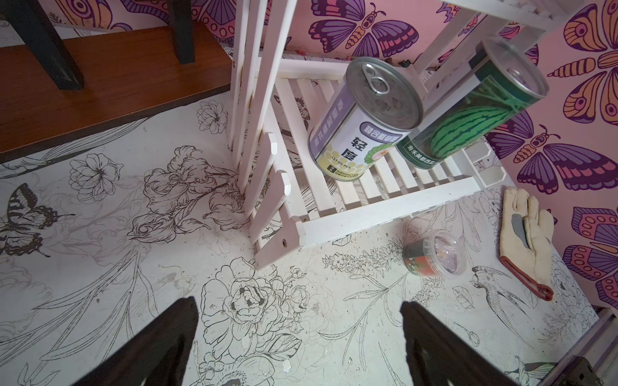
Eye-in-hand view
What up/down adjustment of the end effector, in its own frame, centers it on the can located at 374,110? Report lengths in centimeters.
Up by 6.3 cm.

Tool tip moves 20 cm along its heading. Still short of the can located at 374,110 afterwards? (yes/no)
No.

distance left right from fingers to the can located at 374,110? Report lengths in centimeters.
Right by 5.8 cm.

